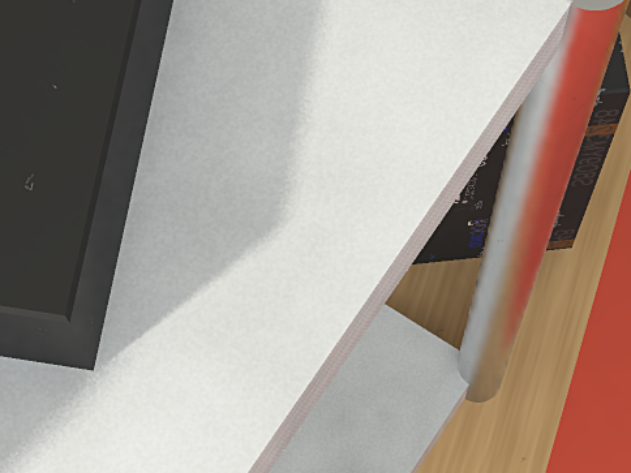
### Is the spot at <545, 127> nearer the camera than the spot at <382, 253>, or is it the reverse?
spot at <382, 253>

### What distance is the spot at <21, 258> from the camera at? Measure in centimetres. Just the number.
25.6

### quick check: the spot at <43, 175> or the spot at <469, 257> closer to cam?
spot at <43, 175>

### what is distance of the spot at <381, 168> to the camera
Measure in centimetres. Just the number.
29.0

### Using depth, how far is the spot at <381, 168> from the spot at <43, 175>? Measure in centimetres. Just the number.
6.0

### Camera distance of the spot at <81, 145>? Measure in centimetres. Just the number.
26.2

